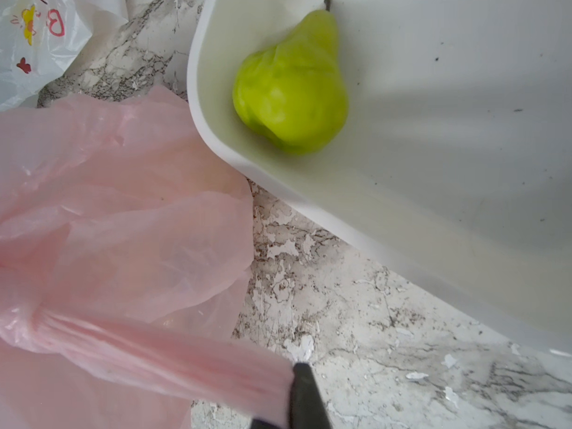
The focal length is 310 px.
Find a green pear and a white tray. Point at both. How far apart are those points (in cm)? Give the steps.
Green pear: pixel (289, 93), depth ≈ 16.8 cm
White tray: pixel (522, 167), depth ≈ 17.1 cm
Gap in the image plane ≈ 13.3 cm
Depth gap = 17.1 - 16.8 = 0.3 cm
Total distance = sqrt(gap in the image plane^2 + depth gap^2) = sqrt(13.3^2 + 0.3^2) = 13.3 cm
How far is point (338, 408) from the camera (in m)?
0.219
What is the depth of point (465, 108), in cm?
18.4
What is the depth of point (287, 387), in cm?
8.1
